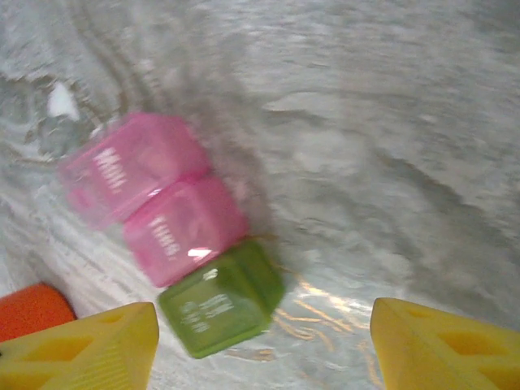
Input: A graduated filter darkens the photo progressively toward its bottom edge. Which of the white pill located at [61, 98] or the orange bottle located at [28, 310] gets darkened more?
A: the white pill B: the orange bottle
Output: B
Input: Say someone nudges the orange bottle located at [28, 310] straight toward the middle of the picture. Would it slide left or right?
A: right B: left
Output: A
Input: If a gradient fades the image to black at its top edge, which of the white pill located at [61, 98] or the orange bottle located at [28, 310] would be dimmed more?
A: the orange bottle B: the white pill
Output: B
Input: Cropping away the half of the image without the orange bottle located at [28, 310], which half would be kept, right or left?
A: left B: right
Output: A
